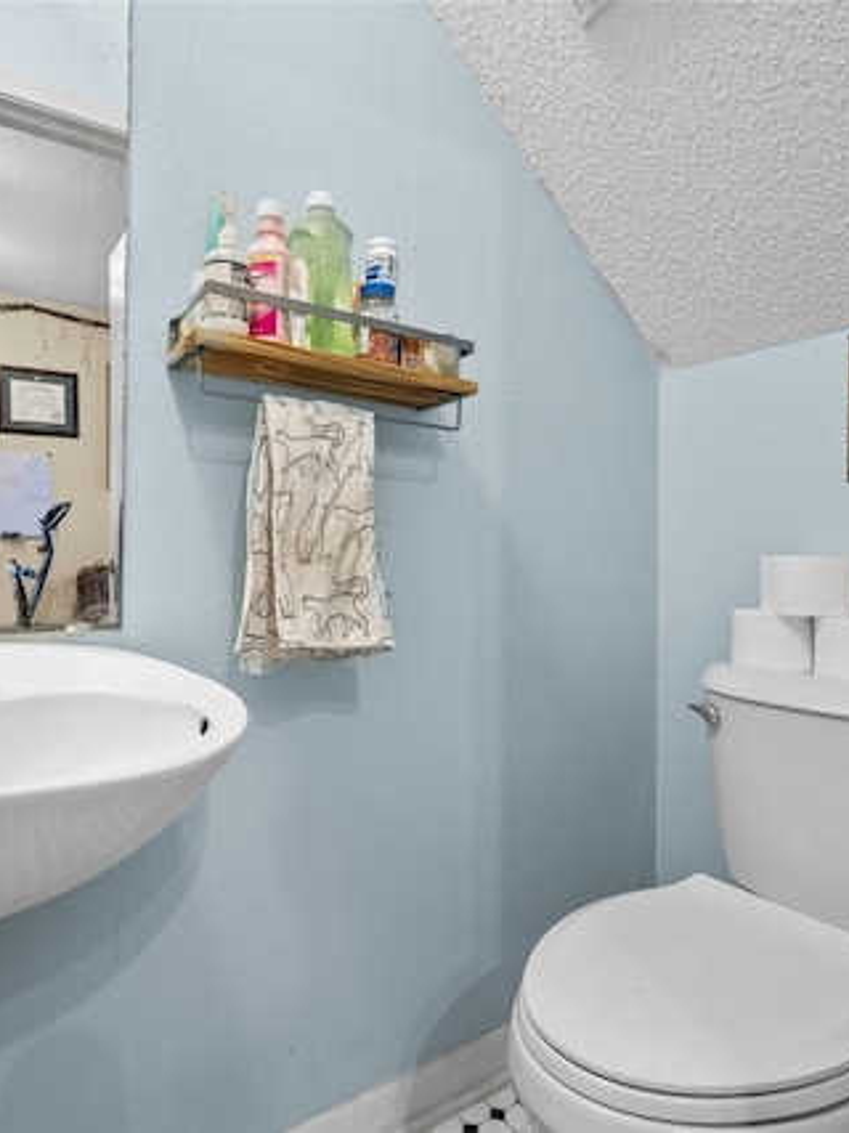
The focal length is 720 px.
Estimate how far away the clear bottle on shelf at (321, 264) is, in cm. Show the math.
Endpoints: (318, 190), (325, 352)
True size ≈ 23.5 cm
Size in the image = √((325 - 318)² + (352 - 190)²) = 162 px
Distance = focal length · true size / size in the image = 720 · 23.5 / 162 = 104.4 cm
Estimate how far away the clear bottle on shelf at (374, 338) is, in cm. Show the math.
Endpoints: (377, 276), (380, 362)
True size ≈ 12.3 cm
Size in the image = √((380 - 377)² + (362 - 276)²) = 86 px
Distance = focal length · true size / size in the image = 720 · 12.3 / 86 = 103.0 cm
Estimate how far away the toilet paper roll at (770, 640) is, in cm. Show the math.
Endpoints: (730, 640), (812, 640)
True size ≈ 13.5 cm
Size in the image = 812 - 730 = 82 px
Distance = focal length · true size / size in the image = 720 · 13.5 / 82 = 118.5 cm
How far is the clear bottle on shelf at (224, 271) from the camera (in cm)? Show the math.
Endpoints: (224, 223), (227, 333)
True size ≈ 14.1 cm
Size in the image = √((227 - 224)² + (333 - 223)²) = 110 px
Distance = focal length · true size / size in the image = 720 · 14.1 / 110 = 92.3 cm
